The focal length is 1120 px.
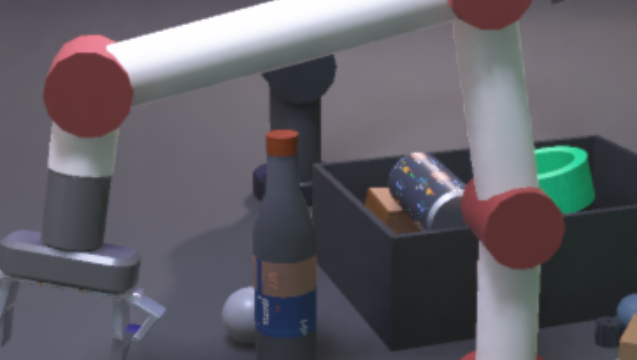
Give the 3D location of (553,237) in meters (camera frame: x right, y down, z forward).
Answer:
(0.196, 0.048, 0.938)

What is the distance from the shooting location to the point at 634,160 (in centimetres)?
134.1

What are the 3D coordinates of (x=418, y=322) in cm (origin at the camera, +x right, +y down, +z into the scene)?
(9.9, 14.1, 112.2)

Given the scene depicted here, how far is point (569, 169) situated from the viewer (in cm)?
122.4

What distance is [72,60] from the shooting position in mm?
857

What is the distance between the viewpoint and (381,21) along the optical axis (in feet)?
2.886

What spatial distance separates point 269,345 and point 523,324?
9.68 inches

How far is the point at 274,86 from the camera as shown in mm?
1489

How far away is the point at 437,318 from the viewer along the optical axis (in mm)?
1128

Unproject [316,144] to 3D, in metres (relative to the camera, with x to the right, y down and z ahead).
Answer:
(-0.003, -0.049, 1.552)

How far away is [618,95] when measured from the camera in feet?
7.001

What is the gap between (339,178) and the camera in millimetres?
1329

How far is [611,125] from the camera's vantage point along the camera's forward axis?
1929 mm
